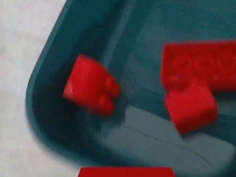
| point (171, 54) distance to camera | 0.212 metres |
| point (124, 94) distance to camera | 0.239 metres |
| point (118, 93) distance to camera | 0.231 metres |
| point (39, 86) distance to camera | 0.196 metres |
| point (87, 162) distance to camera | 0.162 metres |
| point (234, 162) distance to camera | 0.189 metres |
